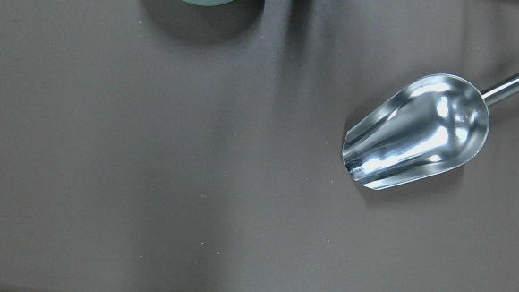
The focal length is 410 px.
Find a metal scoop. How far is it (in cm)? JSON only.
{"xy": [430, 129], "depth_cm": 42.8}
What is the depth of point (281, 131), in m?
0.448
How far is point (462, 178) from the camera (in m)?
0.455
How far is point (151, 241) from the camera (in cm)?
43.3
